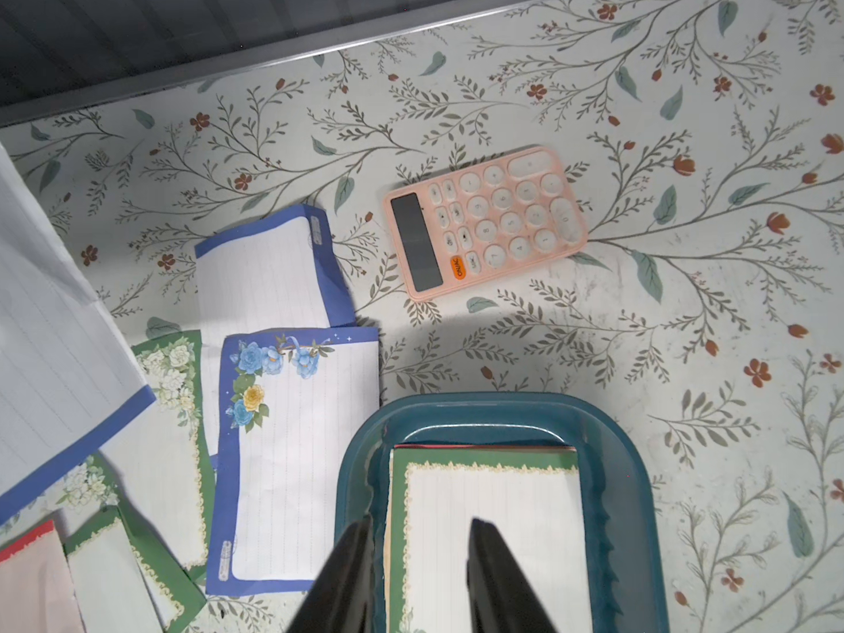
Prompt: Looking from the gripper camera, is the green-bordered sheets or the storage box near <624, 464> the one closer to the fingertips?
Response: The storage box

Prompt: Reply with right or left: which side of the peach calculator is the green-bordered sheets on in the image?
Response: Left

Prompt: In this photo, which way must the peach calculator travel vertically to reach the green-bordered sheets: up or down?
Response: Down

